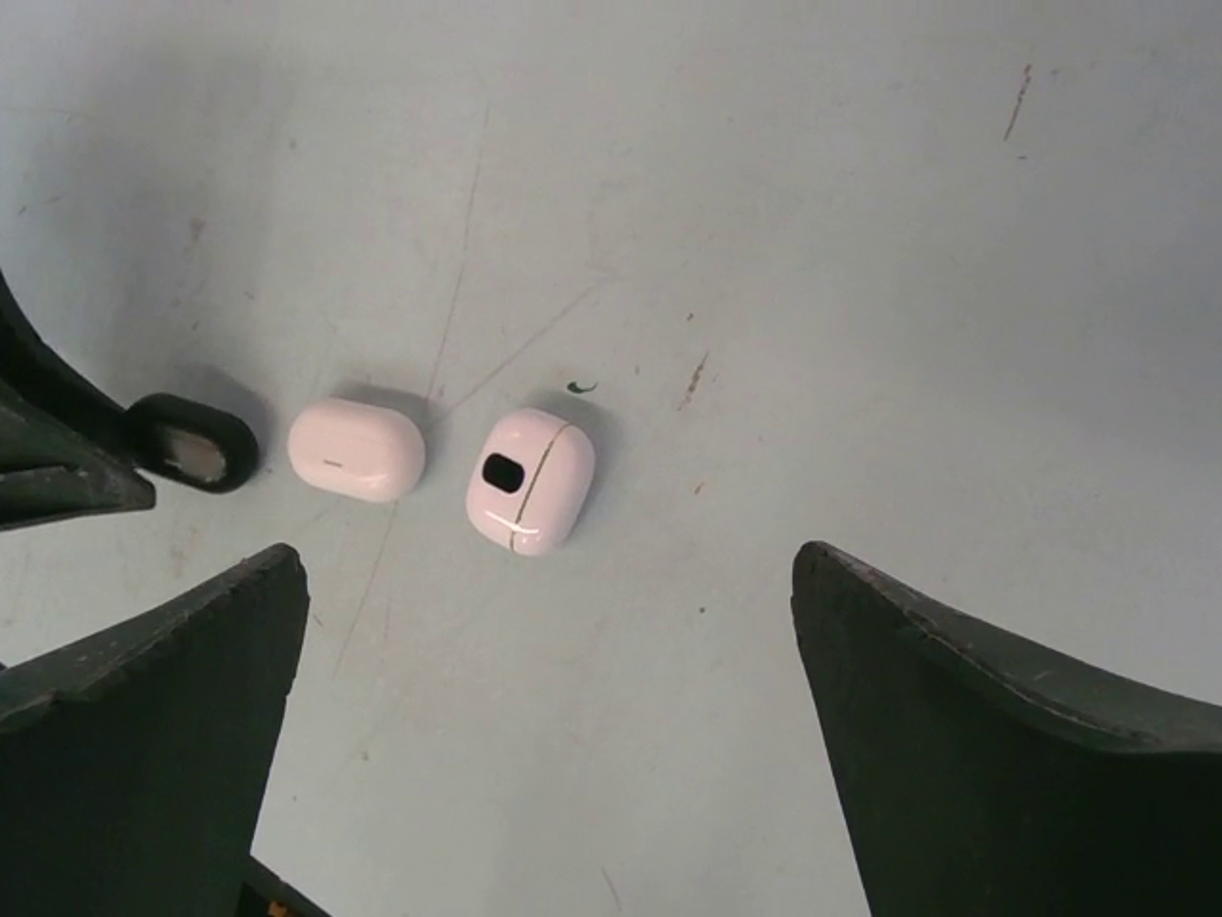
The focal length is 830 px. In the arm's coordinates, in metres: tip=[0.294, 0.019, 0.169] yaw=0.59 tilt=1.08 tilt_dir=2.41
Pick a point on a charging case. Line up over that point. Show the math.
Charging case: at (533, 469)
Where the gripper would land: (738, 564)
Offset right in the image ≈ -0.069 m
Offset up in the image ≈ 0.037 m
Image right, in the arm's axes = (cos(yaw), sin(yaw)) = (cos(0.59), sin(0.59)) = (0.831, 0.556)
Image up, in the arm's axes = (-sin(yaw), cos(yaw)) = (-0.556, 0.831)
Move = offset right · image right + offset up · image up = -0.069 · (0.831, 0.556) + 0.037 · (-0.556, 0.831) = (-0.078, -0.008) m
Target = tip + move = (0.294, 0.019) + (-0.078, -0.008) = (0.216, 0.011) m
Distance to move = √((-0.078)² + (-0.008)²) = 0.078 m
Lined up before the move (within 0.02 m)? 0.078 ≥ 0.02, so no
